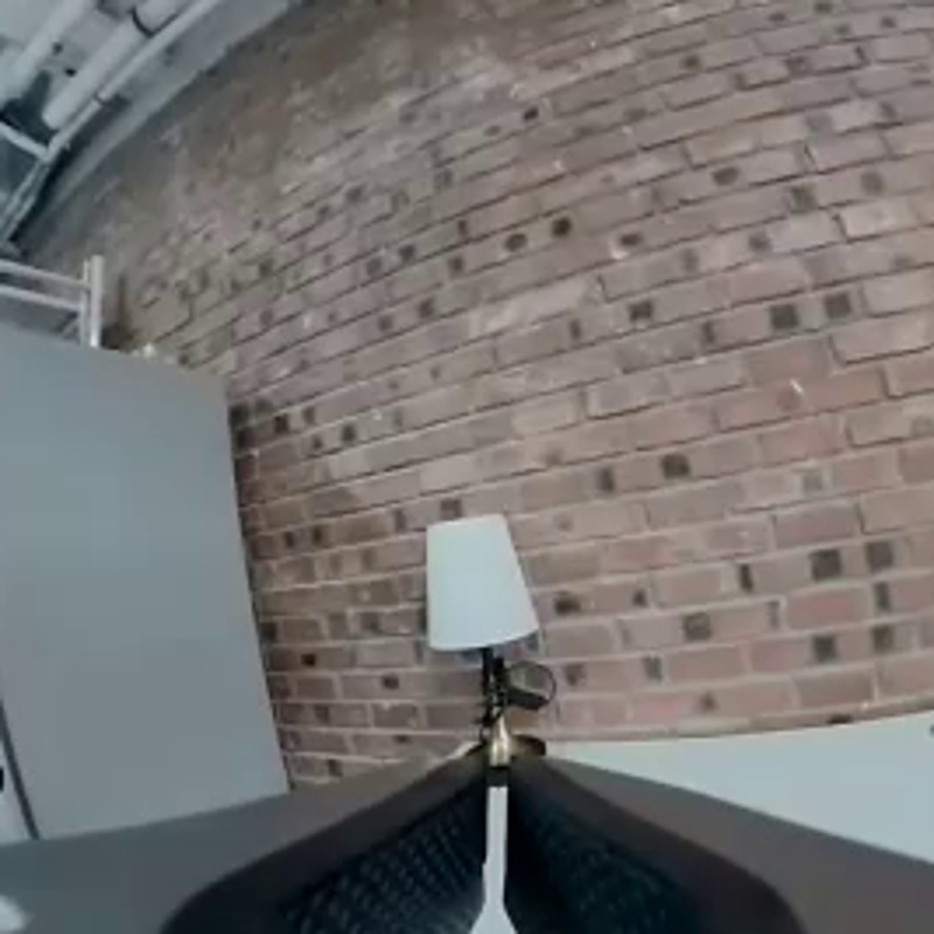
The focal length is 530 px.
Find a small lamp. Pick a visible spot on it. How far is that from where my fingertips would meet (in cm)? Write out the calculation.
Where the fingertips would meet: pixel (469, 743), depth ≈ 10.7 cm
Small lamp: pixel (477, 589), depth ≈ 70.5 cm
Forward = object depth - fingertip depth = 70.5 - 10.7 = 59.8 cm
Right of the fingertips ≈ -2.6 cm
Down from the fingertips ≈ 7.5 cm
Total distance = √(forward² + right² + down²) = √(59.8² + (-2.6)² + 7.5²) = 60.3 cm
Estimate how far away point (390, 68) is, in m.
0.919
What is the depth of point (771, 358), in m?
0.688
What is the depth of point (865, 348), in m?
0.637
